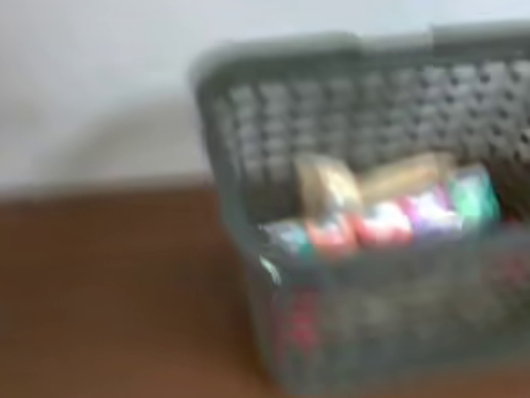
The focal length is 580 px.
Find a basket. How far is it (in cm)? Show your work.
Location: (518, 97)
Edge pixels: (445, 31), (519, 355)
Apparent size = √((519 - 445)² + (355 - 31)²) = 332 px
Physical size ≈ 36.1 cm
Distance from the camera = focal length · physical size / apparent size = 580 · 36.1 / 332 = 63.1 cm
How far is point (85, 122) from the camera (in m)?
0.784
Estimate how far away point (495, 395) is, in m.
0.643
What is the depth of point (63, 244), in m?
0.778
